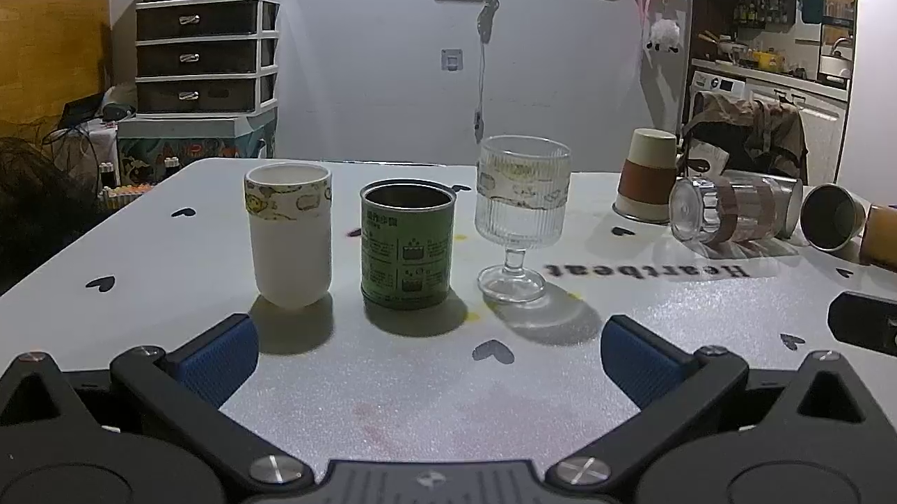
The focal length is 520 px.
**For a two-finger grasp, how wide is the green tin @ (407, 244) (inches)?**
Approximately 2.7 inches

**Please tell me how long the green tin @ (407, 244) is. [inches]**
Approximately 4.2 inches

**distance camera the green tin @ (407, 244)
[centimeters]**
Approximately 37.9 centimeters

